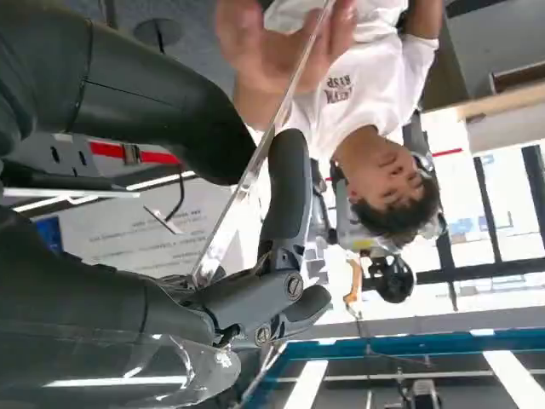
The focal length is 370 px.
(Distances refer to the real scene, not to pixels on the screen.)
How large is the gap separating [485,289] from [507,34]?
11.999ft

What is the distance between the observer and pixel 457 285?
519.6 cm

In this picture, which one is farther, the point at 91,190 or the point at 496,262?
the point at 496,262

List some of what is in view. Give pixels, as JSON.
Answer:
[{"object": "card", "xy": [260, 157]}]

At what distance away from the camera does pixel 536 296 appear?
4893 mm

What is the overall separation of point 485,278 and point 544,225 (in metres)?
0.977

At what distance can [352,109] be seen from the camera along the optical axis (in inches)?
36.89

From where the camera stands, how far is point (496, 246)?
5.029m

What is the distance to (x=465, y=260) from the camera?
514.4cm

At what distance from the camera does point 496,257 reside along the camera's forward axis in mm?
5028

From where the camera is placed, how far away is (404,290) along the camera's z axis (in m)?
1.751

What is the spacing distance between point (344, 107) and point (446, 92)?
1.736 metres

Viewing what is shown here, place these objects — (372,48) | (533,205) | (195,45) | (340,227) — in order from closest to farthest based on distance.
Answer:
(372,48) → (340,227) → (195,45) → (533,205)

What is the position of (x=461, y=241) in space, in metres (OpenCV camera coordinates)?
(2.583, 0.509, 5.159)

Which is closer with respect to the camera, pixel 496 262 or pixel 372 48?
pixel 372 48

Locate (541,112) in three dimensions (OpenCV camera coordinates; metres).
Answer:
(1.697, -0.580, 2.396)

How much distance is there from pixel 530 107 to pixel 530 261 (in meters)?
3.304

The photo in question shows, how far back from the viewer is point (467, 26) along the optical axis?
8.608 feet
